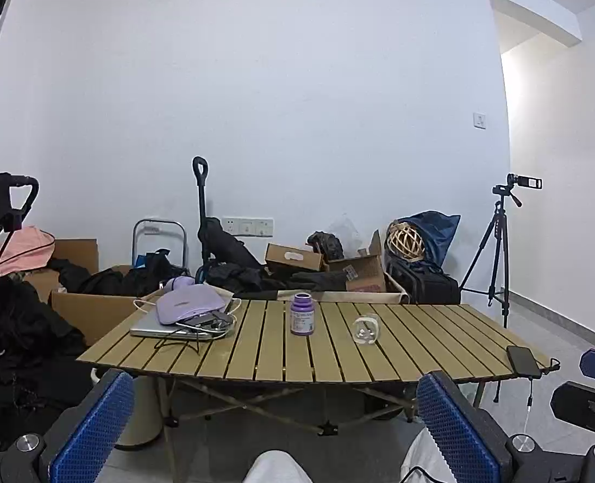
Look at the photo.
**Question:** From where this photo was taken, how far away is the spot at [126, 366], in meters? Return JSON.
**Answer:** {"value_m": 0.601}

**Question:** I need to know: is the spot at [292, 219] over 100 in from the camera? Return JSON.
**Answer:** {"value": false}

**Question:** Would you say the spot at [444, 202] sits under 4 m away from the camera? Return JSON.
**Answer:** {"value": true}

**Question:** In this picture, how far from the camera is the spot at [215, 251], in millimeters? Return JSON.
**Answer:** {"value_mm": 1429}

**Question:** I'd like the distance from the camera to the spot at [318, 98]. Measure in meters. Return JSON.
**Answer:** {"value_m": 1.609}

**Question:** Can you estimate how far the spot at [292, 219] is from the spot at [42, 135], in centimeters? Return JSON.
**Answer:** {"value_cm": 159.2}

